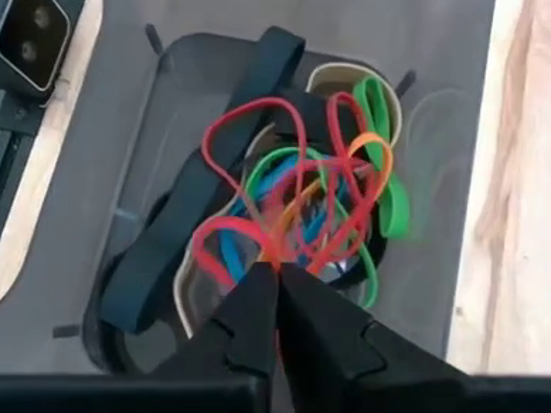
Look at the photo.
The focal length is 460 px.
Q: What's the z-distance of the bin at [128, 128] from the camera? Report lengths in inches. Reply in plain English.
A: Somewhere near 9 inches.
Q: What's the z-distance of the spot at pixel [262, 235] from the camera? Report lengths in inches. Reply in plain English.
A: Somewhere near 7 inches.
Q: What's the z-distance of the spot at pixel [225, 317] from the camera? Report lengths in inches. Reply in plain English.
A: Somewhere near 3 inches.
Q: What's the z-distance of the spot at pixel [58, 128] from the camera? Report lengths in inches. Reply in plain English.
A: Somewhere near 9 inches.
Q: What's the z-distance of the spot at pixel [401, 219] from the camera? Report lengths in inches. Reply in plain English.
A: Somewhere near 7 inches.
Q: What's the z-distance of the spot at pixel [275, 256] from the camera? Report lengths in inches. Reply in plain English.
A: Somewhere near 7 inches.
Q: Now find how far the bin at [128, 128] is from the spot at pixel [401, 219]. Report lengths in inches. Reply in plain English.
A: Just about 5 inches.
